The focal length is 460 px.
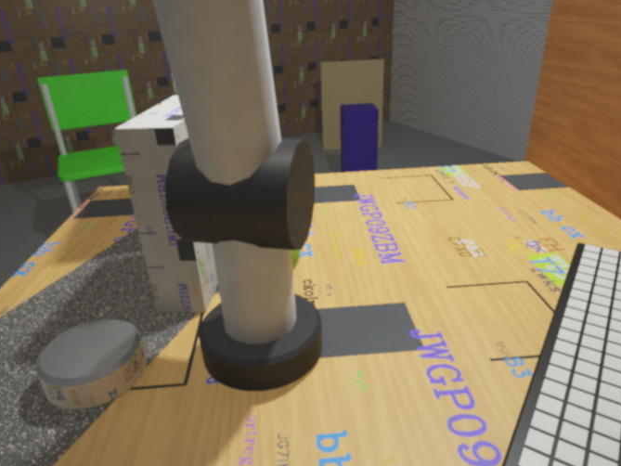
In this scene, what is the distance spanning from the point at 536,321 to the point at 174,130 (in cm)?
39.8

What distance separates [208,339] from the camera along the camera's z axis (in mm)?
405

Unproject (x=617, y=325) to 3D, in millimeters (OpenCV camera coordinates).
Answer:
(286, 86, 427)

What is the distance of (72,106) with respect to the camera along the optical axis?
2.37 meters

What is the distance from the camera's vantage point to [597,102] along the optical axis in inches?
27.31

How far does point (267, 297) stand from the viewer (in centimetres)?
37.9

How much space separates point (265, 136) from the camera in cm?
31.8

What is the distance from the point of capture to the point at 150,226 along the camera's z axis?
17.88 inches

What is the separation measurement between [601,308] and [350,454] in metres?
0.29

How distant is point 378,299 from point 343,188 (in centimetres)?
34.0

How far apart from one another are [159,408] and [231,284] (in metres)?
0.12

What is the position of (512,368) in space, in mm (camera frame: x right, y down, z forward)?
(179, 120, 407)

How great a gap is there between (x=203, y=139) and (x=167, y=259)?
0.649 ft

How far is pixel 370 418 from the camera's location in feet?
1.20

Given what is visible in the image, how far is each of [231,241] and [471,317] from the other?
0.27 m

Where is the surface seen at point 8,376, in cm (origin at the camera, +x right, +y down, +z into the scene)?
(-27.8, 13.2, 42.3)

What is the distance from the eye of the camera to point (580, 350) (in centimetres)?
39.9

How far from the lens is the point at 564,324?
0.43 m
